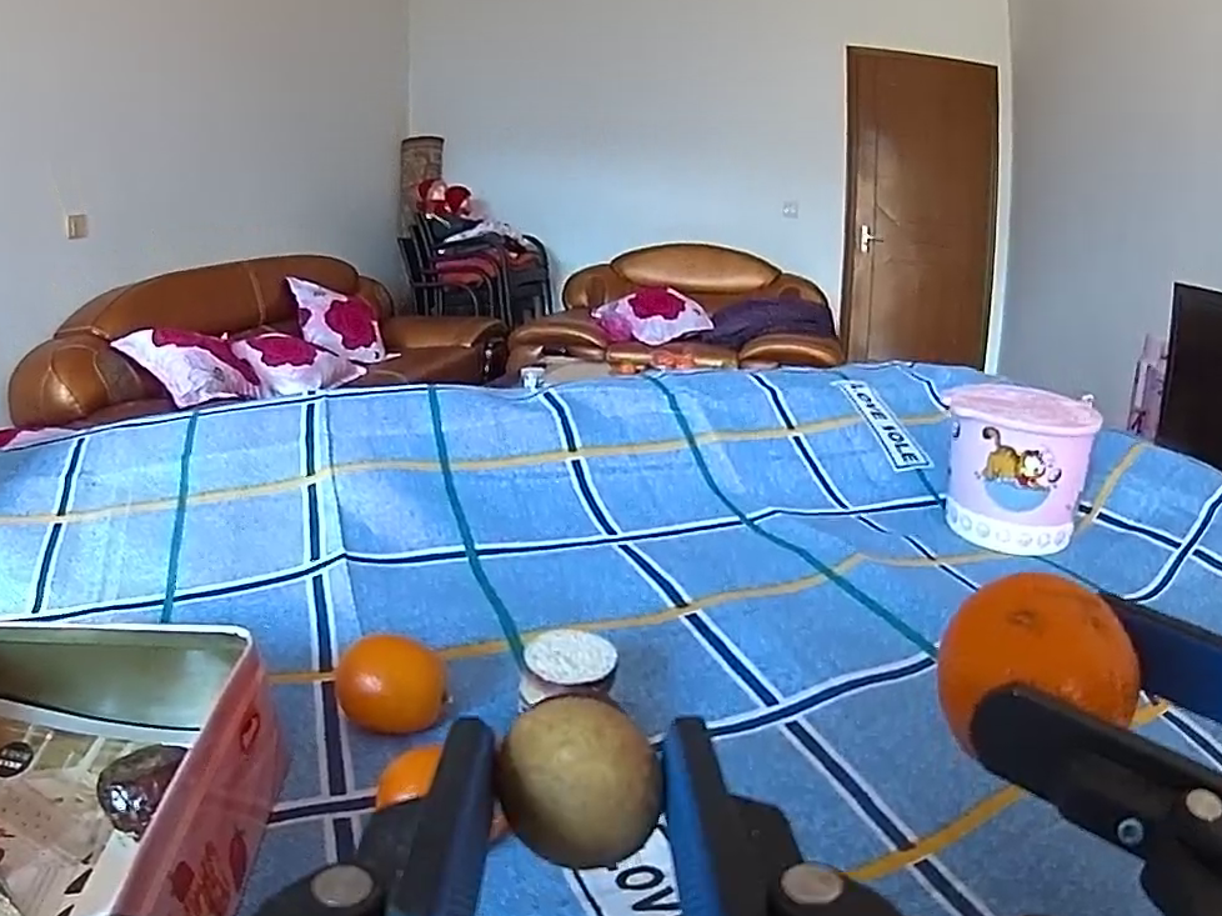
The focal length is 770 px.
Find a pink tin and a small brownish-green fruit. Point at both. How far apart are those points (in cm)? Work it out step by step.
Pink tin: pixel (200, 794), depth ≈ 16.9 cm
Small brownish-green fruit: pixel (577, 784), depth ≈ 10.8 cm
Offset across the image ≈ 9.9 cm
Depth offset = 16.9 − 10.8 = 6.1 cm
Total distance = √(offset across the image² + depth offset²) = √(9.9² + 6.1²) = 11.6 cm
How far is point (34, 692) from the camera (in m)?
0.241
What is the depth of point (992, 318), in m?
3.796
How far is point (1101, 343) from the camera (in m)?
2.765
